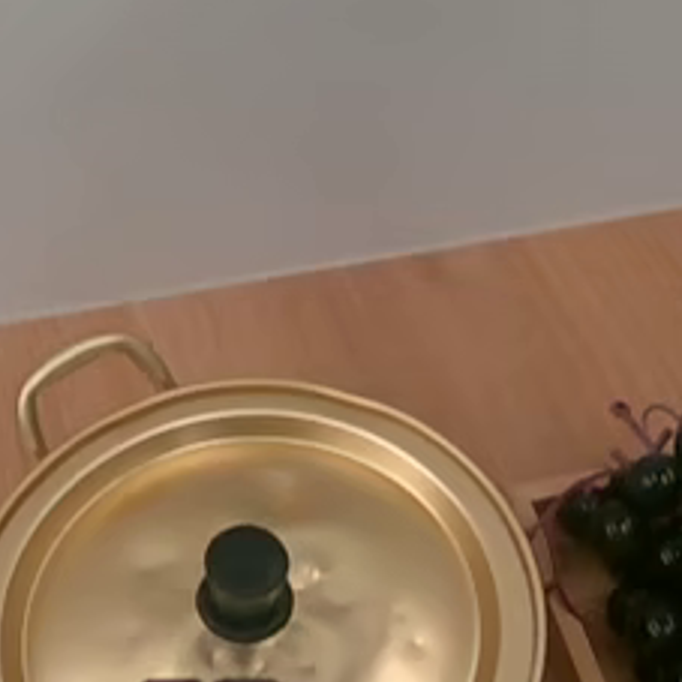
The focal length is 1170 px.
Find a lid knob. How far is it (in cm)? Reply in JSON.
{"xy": [241, 578], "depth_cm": 31.6}
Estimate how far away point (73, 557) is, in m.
0.355
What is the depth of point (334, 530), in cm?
35.8
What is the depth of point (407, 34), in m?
0.436
